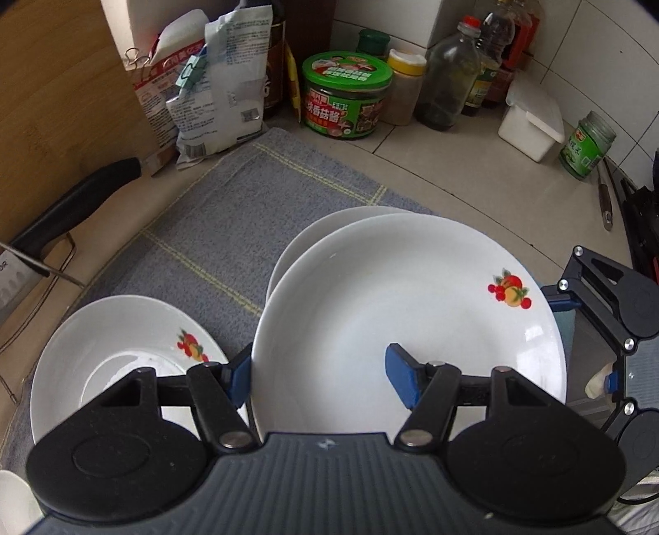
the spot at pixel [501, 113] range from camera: 46 cm.
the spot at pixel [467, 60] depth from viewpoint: 28 cm.
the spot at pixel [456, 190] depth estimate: 32 cm.
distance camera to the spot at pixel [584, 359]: 24 cm.
